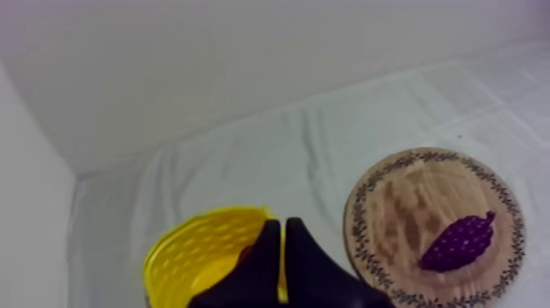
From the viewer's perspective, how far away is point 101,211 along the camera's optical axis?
0.610 metres

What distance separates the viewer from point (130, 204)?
2.001ft

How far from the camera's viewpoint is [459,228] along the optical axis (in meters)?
0.399

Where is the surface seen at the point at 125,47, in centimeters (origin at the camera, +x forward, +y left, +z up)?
(54.1, 29.0, 21.4)

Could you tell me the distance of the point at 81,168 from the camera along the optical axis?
0.672 metres

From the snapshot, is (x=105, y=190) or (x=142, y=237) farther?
(x=105, y=190)

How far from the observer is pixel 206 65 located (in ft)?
1.995

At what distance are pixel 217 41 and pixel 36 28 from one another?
0.381m

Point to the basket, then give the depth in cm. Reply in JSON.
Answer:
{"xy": [197, 251], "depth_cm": 44.1}

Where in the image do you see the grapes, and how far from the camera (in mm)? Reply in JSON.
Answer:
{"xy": [458, 243], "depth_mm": 389}

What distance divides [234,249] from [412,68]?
2.016 ft

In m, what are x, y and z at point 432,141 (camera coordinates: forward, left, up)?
(0.570, -0.312, 0.031)

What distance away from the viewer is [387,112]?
0.645 metres

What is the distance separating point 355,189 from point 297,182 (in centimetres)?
10.6

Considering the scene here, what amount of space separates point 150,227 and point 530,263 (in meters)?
0.678

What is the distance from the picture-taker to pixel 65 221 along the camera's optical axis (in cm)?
57.4

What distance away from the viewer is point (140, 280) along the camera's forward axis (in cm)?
49.1

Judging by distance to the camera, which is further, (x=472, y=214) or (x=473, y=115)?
(x=473, y=115)

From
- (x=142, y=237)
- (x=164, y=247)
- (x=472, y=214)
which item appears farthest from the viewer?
(x=142, y=237)
